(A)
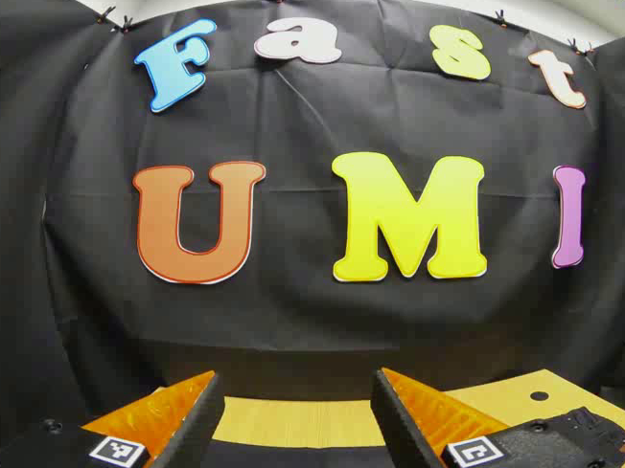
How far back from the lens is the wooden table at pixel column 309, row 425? about 49.4 centimetres
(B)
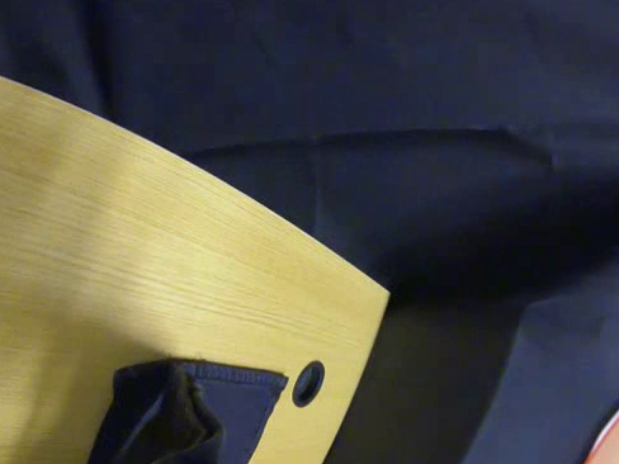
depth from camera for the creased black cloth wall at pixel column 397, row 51 about 52.1 centimetres
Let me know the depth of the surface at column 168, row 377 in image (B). about 24.0 centimetres
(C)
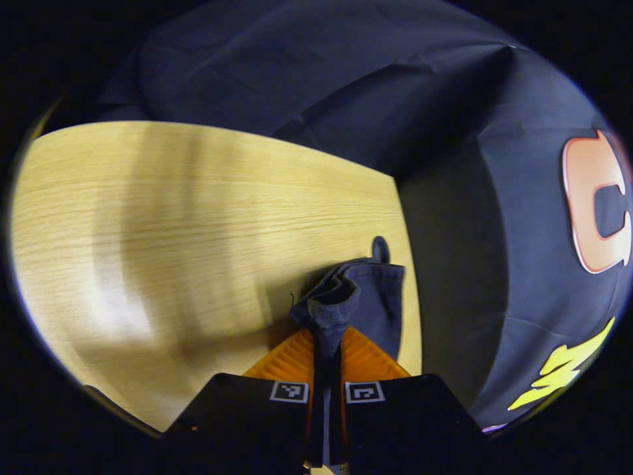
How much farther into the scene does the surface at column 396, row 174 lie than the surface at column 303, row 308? about 24.7 centimetres
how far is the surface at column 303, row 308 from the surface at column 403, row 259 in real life about 26.4 centimetres
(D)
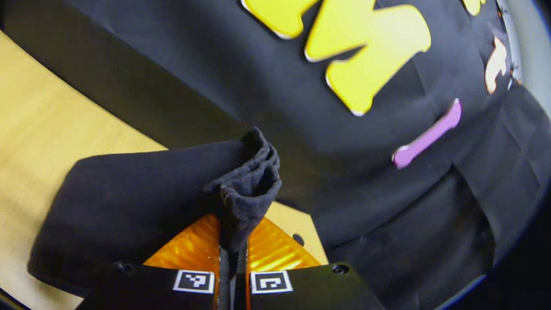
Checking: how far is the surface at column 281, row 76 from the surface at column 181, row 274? about 35.6 centimetres
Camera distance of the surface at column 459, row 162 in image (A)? about 62.9 centimetres
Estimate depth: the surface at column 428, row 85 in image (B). about 55.0 centimetres
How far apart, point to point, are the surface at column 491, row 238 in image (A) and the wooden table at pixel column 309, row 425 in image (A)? about 60.6 centimetres
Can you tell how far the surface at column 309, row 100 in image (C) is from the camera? about 37.8 centimetres
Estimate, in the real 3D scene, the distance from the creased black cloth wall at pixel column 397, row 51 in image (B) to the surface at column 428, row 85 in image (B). about 6.9 centimetres
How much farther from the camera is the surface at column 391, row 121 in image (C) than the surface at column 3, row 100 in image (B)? 19.7 centimetres
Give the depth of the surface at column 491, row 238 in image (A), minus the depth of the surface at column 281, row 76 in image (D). 26.7 centimetres
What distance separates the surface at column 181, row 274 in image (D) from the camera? about 6.7 centimetres
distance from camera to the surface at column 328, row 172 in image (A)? about 62.8 centimetres
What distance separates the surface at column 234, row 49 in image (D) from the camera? about 31.0 centimetres
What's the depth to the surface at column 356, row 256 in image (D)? about 91.5 centimetres
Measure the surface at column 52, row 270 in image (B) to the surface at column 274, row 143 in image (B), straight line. about 51.2 centimetres
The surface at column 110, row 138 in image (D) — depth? about 33.4 centimetres
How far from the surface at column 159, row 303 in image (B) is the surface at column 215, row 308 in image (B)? about 5.1 centimetres
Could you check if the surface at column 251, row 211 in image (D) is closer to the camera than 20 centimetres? yes
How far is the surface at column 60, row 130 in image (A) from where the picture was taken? about 61.2 centimetres
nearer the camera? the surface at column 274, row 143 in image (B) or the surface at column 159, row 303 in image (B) the surface at column 159, row 303 in image (B)
